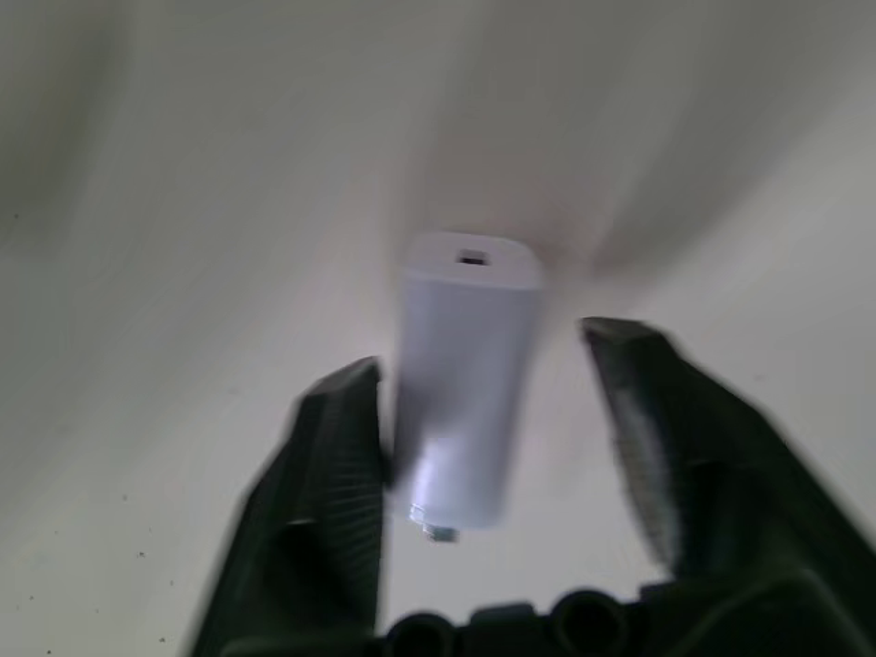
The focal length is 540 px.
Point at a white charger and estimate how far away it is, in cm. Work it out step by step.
Position in the image: (464, 389)
Endpoints: (397, 379), (520, 395)
Size in the image = sqrt((520 - 397)^2 + (395 - 379)^2) = 124 px
Real size: about 2.1 cm
Distance from the camera = focal length * real size / size in the image = 540 * 2.1 / 124 = 9.1 cm
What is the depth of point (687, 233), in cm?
10.9
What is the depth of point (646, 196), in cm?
10.7
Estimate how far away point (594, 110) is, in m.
0.102
